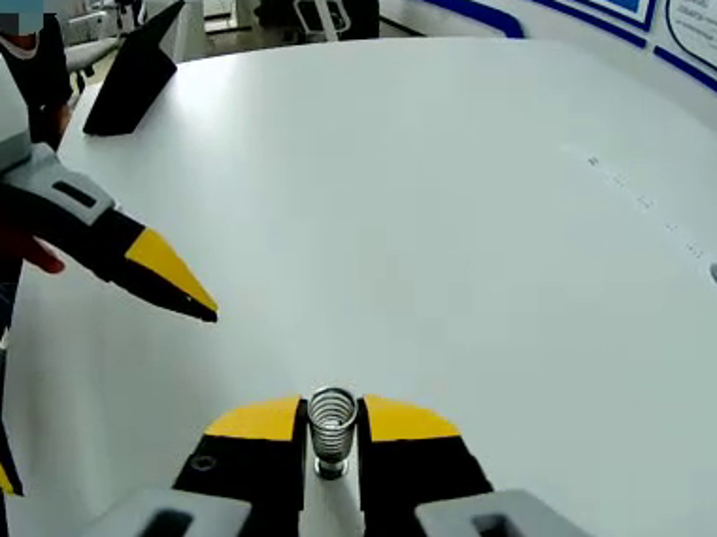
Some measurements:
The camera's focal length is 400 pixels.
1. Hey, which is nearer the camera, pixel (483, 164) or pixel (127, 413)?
pixel (127, 413)
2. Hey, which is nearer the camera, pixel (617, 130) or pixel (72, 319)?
pixel (72, 319)
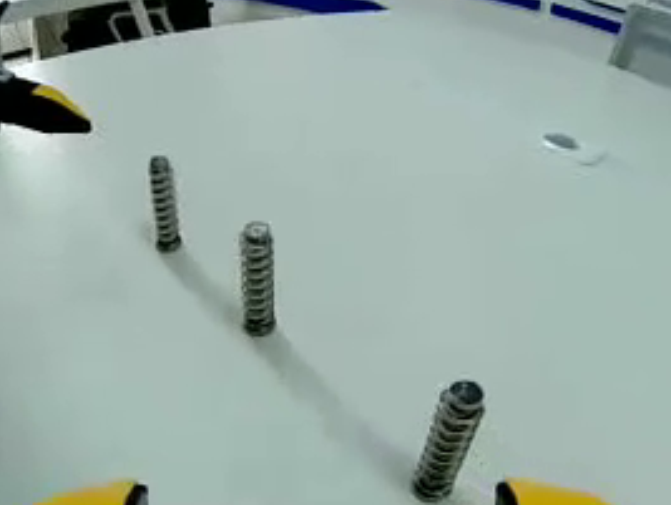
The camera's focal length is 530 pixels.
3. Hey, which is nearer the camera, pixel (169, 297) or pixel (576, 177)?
pixel (169, 297)
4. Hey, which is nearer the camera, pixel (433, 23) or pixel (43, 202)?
pixel (43, 202)
